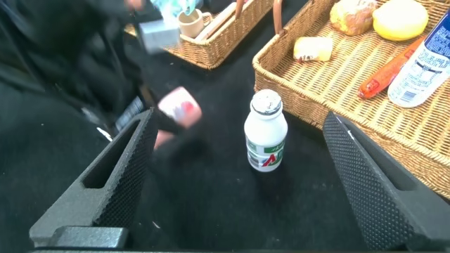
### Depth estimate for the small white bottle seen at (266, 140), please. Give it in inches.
10.3 inches

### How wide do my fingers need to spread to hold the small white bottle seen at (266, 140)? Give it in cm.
5.0 centimetres

